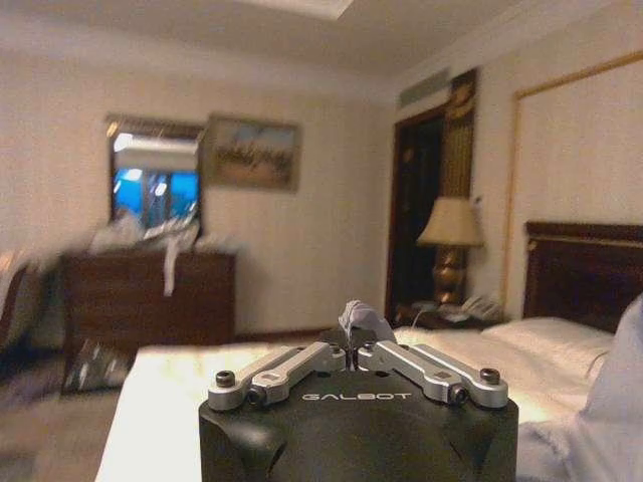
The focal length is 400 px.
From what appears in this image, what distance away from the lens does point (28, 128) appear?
9.750 ft

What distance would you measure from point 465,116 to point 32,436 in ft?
11.04

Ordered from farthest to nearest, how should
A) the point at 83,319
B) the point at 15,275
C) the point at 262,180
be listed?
the point at 262,180, the point at 83,319, the point at 15,275

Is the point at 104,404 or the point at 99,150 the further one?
the point at 99,150

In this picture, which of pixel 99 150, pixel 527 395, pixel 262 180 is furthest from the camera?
pixel 262 180

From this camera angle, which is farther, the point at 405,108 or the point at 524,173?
the point at 405,108

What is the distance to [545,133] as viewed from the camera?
231.1 centimetres

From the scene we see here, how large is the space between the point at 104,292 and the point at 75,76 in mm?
1707

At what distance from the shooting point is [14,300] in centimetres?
238.6

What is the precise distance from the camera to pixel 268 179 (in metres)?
3.63

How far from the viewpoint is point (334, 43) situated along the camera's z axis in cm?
312.1

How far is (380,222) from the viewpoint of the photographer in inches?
160.35

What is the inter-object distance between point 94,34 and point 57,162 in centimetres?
103.8

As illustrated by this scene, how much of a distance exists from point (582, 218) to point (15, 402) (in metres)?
3.45

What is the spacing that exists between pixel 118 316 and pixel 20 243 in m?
1.02

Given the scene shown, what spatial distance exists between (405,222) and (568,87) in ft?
6.36

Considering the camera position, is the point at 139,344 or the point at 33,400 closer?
the point at 33,400

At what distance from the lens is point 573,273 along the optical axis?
6.812ft

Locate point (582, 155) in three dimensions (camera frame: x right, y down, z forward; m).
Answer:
(1.382, -0.482, 2.091)

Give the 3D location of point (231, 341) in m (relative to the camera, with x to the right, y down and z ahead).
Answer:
(-0.724, 0.765, 3.133)

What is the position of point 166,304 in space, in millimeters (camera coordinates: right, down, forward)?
(-1165, 442, 2934)

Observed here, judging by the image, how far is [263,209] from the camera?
3.65m

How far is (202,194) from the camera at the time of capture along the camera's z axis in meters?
3.43
